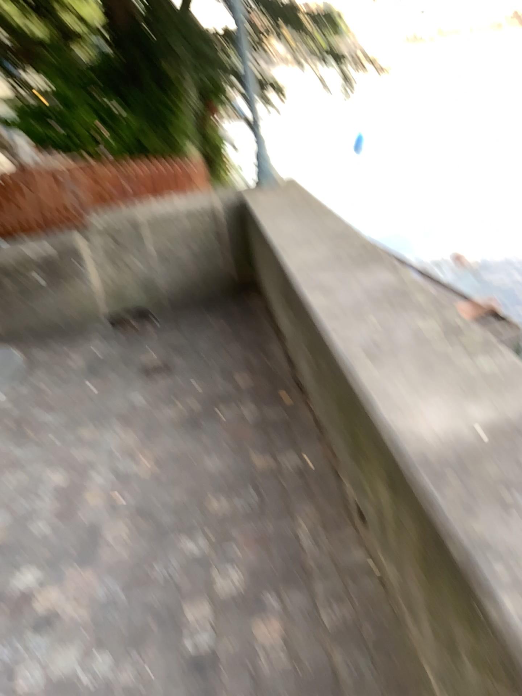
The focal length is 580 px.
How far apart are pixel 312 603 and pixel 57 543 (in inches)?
42.0

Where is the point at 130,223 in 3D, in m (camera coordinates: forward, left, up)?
(4.28, 0.97, 0.90)

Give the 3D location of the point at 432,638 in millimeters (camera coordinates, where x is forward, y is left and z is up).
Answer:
(1301, -380, -654)

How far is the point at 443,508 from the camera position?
1.11 meters

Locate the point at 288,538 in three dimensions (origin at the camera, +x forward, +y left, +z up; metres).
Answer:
(2.07, -0.09, -0.68)

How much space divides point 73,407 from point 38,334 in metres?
1.35

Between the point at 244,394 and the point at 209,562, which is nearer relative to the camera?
the point at 209,562

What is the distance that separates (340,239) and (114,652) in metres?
1.96

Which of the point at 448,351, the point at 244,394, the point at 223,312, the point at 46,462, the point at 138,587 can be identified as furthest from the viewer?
the point at 223,312

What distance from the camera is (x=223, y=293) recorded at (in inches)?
180

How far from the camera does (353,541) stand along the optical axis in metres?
2.02

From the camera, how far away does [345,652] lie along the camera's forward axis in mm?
1634

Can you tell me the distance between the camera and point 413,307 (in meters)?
1.90

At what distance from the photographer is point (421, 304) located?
191cm

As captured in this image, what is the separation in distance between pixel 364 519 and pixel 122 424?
1547mm

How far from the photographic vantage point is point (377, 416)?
4.62ft

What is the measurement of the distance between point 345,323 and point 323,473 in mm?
751

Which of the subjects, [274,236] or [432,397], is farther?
[274,236]

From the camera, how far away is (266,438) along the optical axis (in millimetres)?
2672

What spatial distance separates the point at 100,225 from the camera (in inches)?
169

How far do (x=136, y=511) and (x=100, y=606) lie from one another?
1.52 ft

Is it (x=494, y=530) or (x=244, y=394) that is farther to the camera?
(x=244, y=394)

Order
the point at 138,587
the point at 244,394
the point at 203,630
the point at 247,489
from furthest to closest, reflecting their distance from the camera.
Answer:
the point at 244,394
the point at 247,489
the point at 138,587
the point at 203,630
